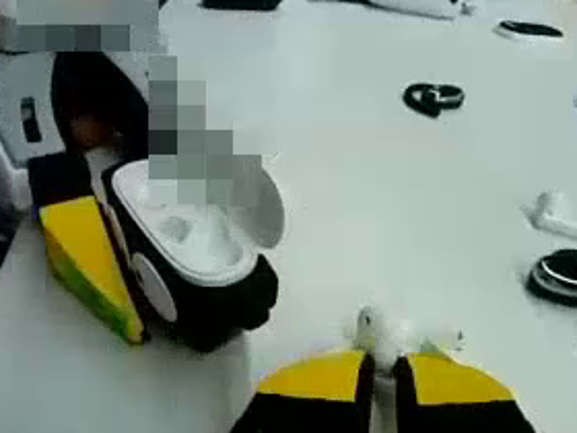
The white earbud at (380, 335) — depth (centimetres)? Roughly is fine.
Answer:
13 centimetres.
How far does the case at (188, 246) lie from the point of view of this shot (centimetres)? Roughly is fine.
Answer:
11 centimetres.
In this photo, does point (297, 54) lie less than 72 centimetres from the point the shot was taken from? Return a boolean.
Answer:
True
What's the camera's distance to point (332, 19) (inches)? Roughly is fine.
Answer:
18 inches.
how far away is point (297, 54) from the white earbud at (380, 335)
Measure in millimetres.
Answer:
277 millimetres.
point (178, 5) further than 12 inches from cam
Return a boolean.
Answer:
True
